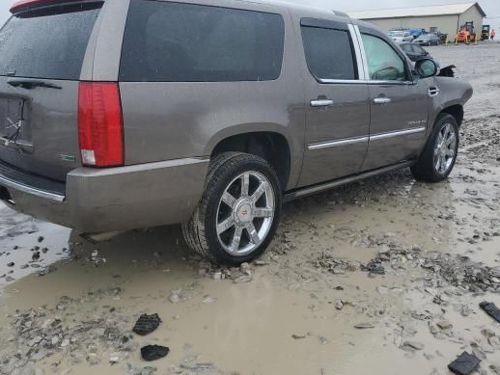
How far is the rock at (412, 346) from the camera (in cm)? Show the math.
Edge pixels: (402, 343), (423, 347)
True span: about 11.4 cm
Span in the image = sqrt((423 - 402)^2 + (347 - 343)^2) = 21 px
Focal length: about 490 px
Depth = focal length * true span / span in the image = 490 * 11.4 / 21 = 266.0 cm
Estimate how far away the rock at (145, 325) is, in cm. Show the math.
Edge pixels: (134, 324), (160, 324)
True span: about 15.4 cm
Span in the image = 160 - 134 = 26 px
Depth = focal length * true span / span in the image = 490 * 15.4 / 26 = 290.2 cm
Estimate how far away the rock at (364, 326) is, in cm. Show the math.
Edge pixels: (354, 327), (373, 325)
True span: about 11.5 cm
Span in the image = sqrt((373 - 354)^2 + (327 - 325)^2) = 19 px
Depth = focal length * true span / span in the image = 490 * 11.5 / 19 = 296.6 cm
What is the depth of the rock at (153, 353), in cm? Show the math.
Edge pixels: (140, 353), (169, 351)
True span: about 15.7 cm
Span in the image = sqrt((169 - 140)^2 + (353 - 351)^2) = 29 px
Depth = focal length * true span / span in the image = 490 * 15.7 / 29 = 265.3 cm
